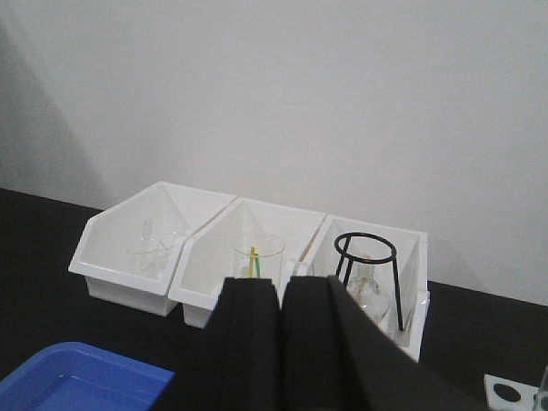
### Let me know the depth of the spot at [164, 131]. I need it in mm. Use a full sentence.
From where the picture was taken, the spot at [164, 131] is about 848 millimeters away.

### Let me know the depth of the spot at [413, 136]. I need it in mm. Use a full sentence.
From where the picture was taken, the spot at [413, 136] is about 702 millimeters away.

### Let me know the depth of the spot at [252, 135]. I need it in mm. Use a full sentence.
From where the picture was taken, the spot at [252, 135] is about 792 millimeters away.

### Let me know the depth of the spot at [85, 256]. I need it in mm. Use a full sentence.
From where the picture was taken, the spot at [85, 256] is about 644 millimeters away.

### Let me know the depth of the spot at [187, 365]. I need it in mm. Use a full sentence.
From where the picture was taken, the spot at [187, 365] is about 82 millimeters away.

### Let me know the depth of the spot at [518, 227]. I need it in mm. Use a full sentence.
From where the picture was taken, the spot at [518, 227] is about 698 millimeters away.

